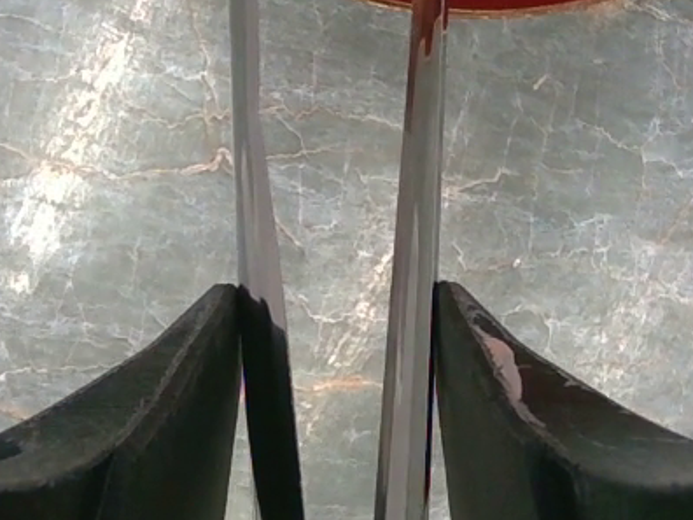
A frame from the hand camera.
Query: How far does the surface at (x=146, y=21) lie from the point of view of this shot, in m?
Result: 0.252
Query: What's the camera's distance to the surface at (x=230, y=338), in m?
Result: 0.127
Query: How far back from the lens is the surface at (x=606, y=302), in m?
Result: 0.318
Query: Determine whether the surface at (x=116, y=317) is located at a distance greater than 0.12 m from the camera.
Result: yes
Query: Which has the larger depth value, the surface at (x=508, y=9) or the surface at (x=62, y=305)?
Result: surface at (x=62, y=305)
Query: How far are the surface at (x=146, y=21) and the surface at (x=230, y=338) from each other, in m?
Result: 0.164
